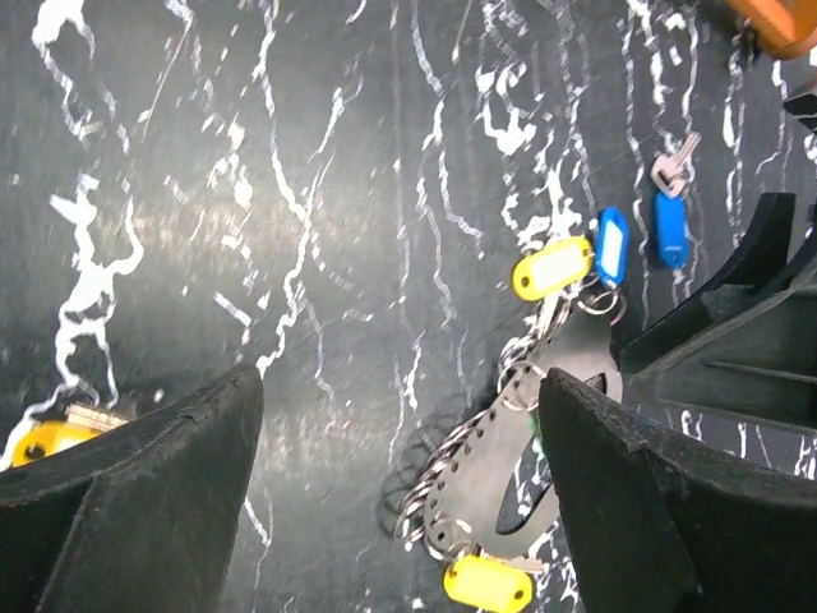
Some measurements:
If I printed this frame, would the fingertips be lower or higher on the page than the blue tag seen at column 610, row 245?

lower

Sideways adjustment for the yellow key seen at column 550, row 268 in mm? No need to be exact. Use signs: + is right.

76

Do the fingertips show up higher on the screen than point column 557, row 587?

yes

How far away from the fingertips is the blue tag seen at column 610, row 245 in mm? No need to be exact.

194

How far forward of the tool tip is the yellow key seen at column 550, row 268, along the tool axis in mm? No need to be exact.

117

